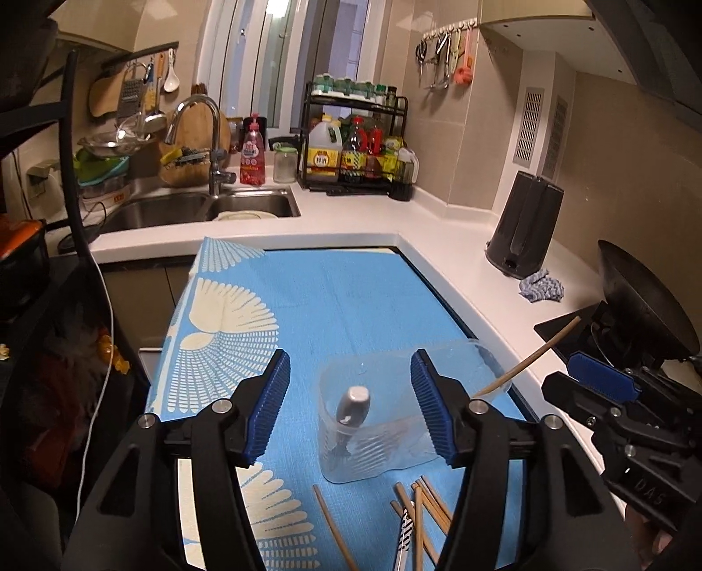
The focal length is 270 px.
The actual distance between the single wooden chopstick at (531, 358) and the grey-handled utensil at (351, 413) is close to 5.3 in.
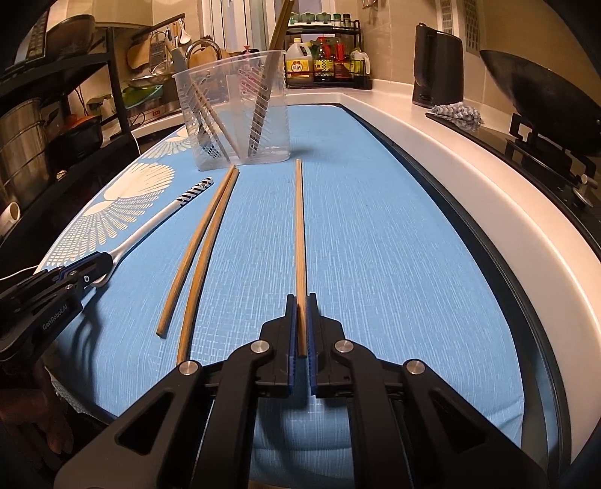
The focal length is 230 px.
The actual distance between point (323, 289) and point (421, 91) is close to 24.0 in.
